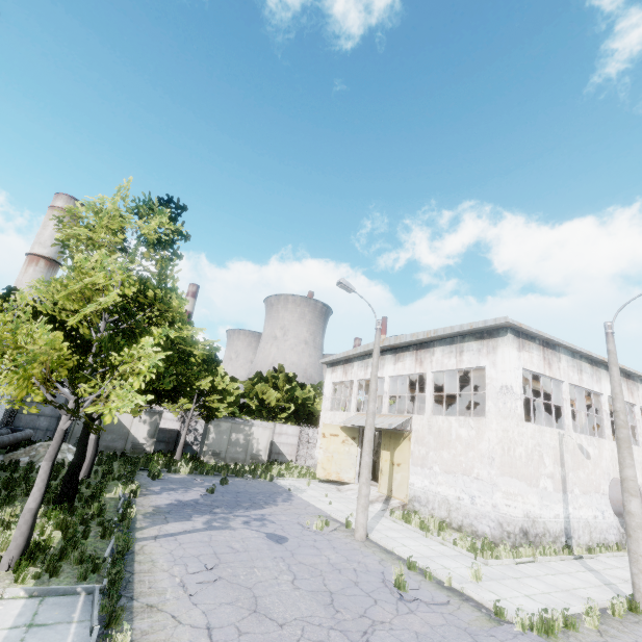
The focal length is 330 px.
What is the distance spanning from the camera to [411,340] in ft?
71.4

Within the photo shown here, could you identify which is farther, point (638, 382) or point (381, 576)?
point (638, 382)

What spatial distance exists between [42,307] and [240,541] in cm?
900

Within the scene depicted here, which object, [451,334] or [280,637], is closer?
[280,637]

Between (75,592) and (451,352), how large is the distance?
59.6ft

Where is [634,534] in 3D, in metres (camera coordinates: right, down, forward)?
(9.60, 6.55, 10.12)

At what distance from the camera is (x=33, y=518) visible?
25.1 feet

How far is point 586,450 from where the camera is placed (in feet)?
57.5

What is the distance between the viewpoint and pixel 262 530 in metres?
12.3

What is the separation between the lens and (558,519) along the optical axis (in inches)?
601

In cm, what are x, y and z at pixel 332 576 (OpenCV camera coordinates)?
(32, 709, 918)

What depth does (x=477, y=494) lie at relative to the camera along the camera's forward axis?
15696 mm

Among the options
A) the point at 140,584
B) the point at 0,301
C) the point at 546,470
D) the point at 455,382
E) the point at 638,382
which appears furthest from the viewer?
the point at 455,382

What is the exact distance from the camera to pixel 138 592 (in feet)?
23.3

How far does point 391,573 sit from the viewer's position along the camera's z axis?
982cm

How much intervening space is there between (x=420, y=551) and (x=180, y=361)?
1165 centimetres

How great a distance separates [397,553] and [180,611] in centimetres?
780

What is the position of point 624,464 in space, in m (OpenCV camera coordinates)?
(9.87, 4.69, 10.74)

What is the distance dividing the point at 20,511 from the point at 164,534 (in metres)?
4.73

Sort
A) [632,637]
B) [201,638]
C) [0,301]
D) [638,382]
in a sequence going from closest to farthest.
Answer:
1. [201,638]
2. [632,637]
3. [0,301]
4. [638,382]

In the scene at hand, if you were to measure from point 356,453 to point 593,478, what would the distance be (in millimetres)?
13831

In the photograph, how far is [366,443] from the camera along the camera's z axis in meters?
13.8

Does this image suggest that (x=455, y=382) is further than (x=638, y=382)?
Yes
